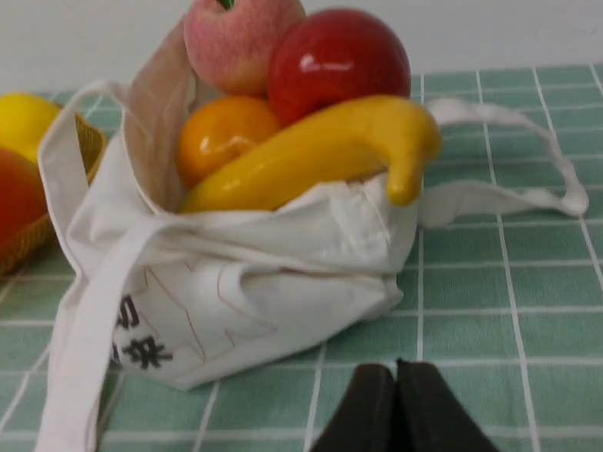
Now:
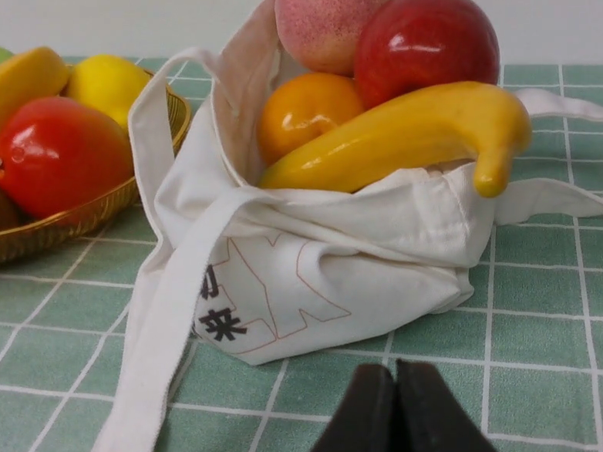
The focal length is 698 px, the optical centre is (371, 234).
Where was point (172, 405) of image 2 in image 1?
[102, 437]
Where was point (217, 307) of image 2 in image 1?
[140, 336]
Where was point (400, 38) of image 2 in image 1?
[309, 57]
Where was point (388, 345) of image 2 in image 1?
[321, 356]
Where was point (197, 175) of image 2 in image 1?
[110, 206]
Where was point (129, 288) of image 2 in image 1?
[50, 324]
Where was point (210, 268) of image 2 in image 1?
[128, 297]
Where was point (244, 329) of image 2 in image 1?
[170, 355]
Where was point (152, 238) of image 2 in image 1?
[71, 273]
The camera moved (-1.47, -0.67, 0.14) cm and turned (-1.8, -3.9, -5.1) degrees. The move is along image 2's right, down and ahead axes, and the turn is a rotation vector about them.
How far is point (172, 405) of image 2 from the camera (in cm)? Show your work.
Match in image 1: (102, 437)
Lens distortion: small
With the camera's turn undone = (102, 437) rotated by (1.8, 3.9, 5.1) degrees = (142, 387)
Shift in x = 142 - 172 = -30 px
Pixels from centre = 142 - 371 = -229 px
Depth = (focal length * move right - pixels from centre * move ahead) / shift = (698 * (-1.47) - (-229) * 0.14) / (-30) = (-1026.06 - (-32.06)) / (-30) = -994 / (-30) = 33.1 cm
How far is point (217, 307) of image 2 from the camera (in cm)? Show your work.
Match in image 1: (140, 336)
Lens distortion: small
With the camera's turn undone = (140, 336) rotated by (1.8, 3.9, 5.1) degrees = (185, 294)
Shift in x = 185 - 217 = -32 px
Pixels from centre = 185 - 371 = -186 px
Depth = (focal length * move right - pixels from centre * move ahead) / shift = (698 * (-1.47) - (-186) * 0.14) / (-32) = (-1026.06 - (-26.04)) / (-32) = -1000.02 / (-32) = 31.3 cm
